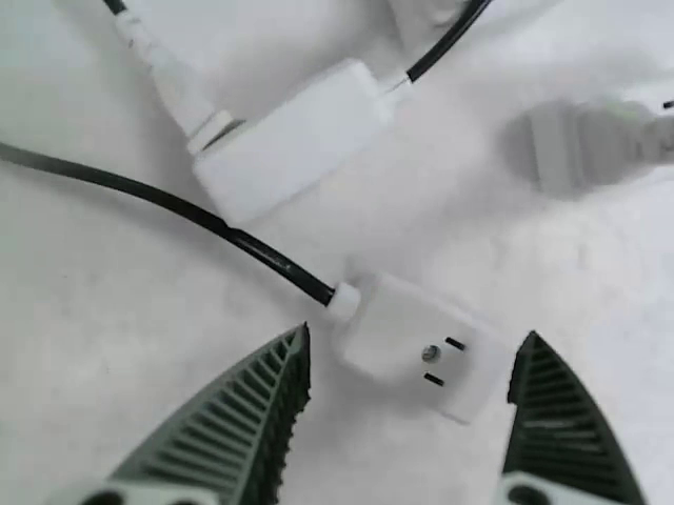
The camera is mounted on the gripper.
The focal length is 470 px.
[request] distance camera the white outlet socket at column 416, row 352
(in cm) Leave out the unit.
[reply] 13.9
[request] distance camera the longer white socket at column 290, row 142
(in cm) Leave out the unit.
[reply] 11.5
[request] distance camera the point at column 303, row 378
(in cm) Leave out the unit.
[reply] 11.7
[request] distance camera the point at column 591, row 203
(in cm) Leave out the unit.
[reply] 15.2
[request] distance camera the point at column 488, row 466
(in cm) Leave out the unit.
[reply] 16.6
[request] distance camera the point at column 163, row 291
(in cm) Leave out the unit.
[reply] 14.7
[request] How far are the white outlet socket at column 416, row 352 and the point at column 591, row 203 from each other (cm)? Leave out the unit.
[reply] 7.4
